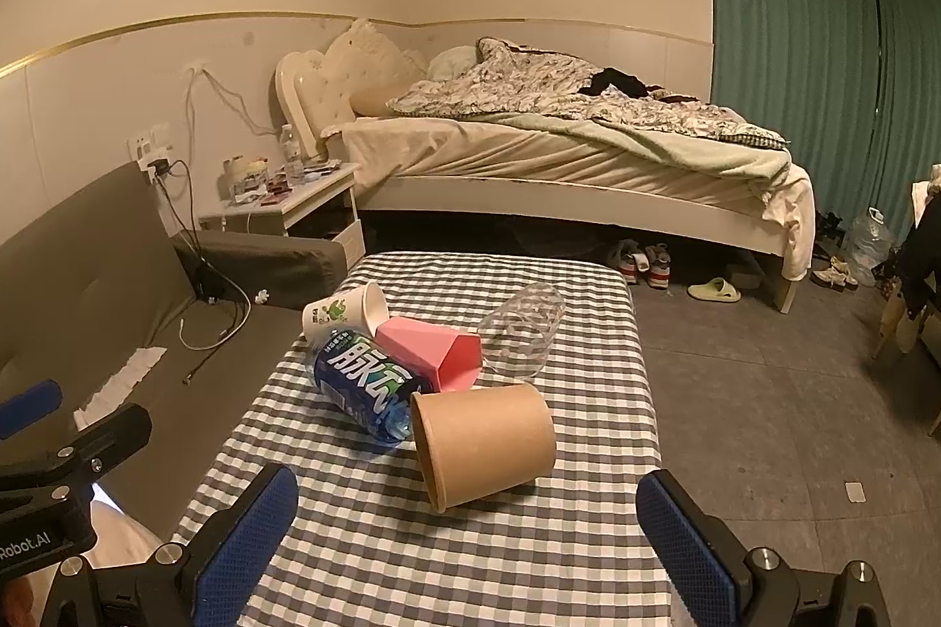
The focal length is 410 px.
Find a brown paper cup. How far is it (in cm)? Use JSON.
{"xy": [481, 443], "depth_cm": 25.7}
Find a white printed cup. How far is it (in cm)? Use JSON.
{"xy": [360, 309], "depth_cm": 39.8}
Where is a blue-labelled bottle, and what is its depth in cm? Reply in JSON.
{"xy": [353, 371], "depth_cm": 32.5}
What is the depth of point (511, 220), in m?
1.77
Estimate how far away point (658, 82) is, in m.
2.09
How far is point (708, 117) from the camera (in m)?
1.20
